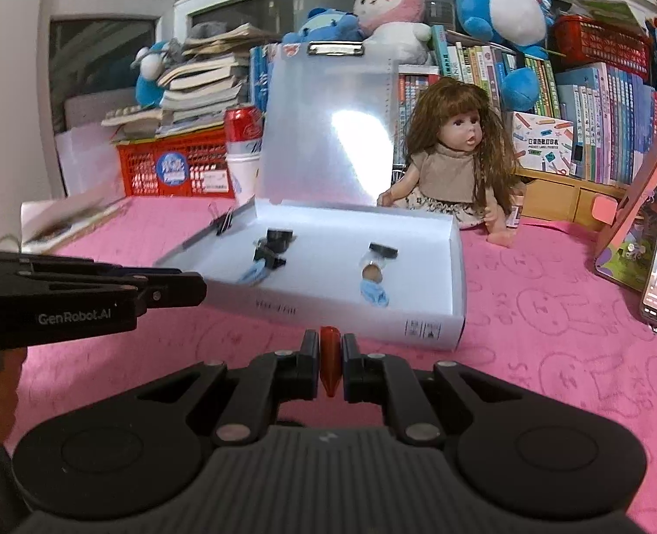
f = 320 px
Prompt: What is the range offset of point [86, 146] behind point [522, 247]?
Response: about 17.0 cm

